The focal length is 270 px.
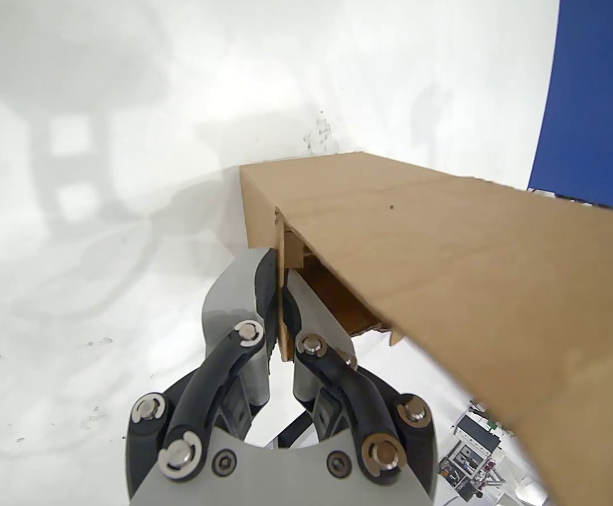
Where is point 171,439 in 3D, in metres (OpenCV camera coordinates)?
(-0.030, 0.041, 0.053)

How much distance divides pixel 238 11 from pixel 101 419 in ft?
0.839

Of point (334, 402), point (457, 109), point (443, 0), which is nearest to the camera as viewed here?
point (334, 402)

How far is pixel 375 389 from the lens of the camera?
7.3cm

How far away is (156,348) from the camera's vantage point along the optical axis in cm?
16.7

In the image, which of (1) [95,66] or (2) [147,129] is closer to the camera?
(1) [95,66]

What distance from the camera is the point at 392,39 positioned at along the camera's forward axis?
19.8 centimetres

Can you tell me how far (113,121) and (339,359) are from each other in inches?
5.46

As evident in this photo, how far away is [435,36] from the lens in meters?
0.223

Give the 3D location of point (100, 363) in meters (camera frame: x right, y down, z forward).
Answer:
(-0.126, 0.067, 0.146)

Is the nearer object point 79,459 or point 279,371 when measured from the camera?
point 79,459

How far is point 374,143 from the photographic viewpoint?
8.84 inches

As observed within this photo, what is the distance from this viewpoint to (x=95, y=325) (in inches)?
5.43

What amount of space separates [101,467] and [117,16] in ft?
0.914

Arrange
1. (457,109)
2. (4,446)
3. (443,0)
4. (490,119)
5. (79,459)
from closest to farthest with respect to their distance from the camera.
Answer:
(4,446)
(79,459)
(443,0)
(457,109)
(490,119)

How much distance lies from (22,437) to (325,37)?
30.4cm

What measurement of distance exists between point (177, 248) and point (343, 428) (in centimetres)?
13.1

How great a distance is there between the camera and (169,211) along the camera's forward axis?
0.144m

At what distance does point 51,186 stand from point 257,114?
110 mm

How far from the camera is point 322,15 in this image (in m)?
0.161

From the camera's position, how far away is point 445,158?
0.296m

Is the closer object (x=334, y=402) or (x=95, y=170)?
(x=334, y=402)

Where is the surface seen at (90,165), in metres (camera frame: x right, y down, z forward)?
(-0.099, -0.041, 0.115)
